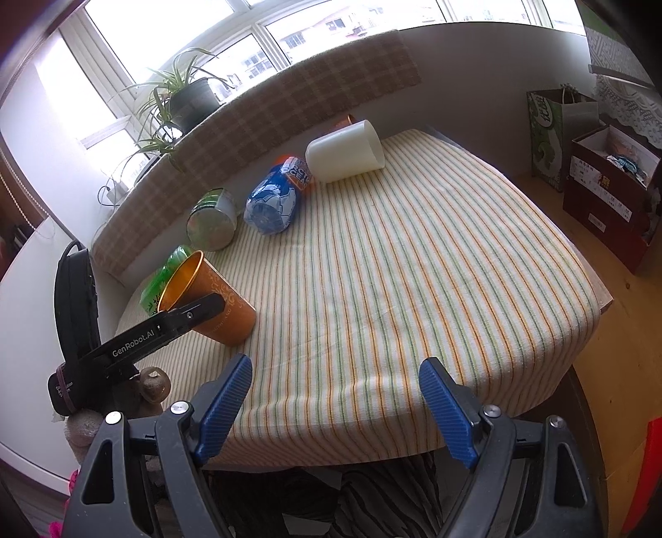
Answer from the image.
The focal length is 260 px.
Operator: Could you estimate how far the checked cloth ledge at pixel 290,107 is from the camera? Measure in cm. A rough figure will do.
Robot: About 38 cm
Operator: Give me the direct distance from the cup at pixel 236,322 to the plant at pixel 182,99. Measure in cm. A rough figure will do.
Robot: About 58 cm
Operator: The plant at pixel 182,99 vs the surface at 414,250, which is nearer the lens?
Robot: The surface at 414,250
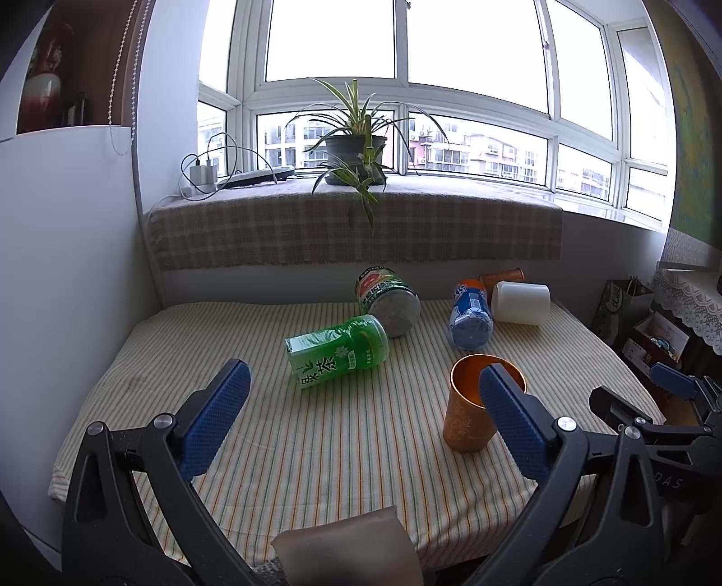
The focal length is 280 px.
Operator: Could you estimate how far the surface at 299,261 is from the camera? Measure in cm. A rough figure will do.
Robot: About 52 cm
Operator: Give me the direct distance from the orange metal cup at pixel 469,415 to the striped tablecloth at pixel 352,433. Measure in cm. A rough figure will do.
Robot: About 13 cm
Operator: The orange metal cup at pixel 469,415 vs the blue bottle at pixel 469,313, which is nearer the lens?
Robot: The orange metal cup
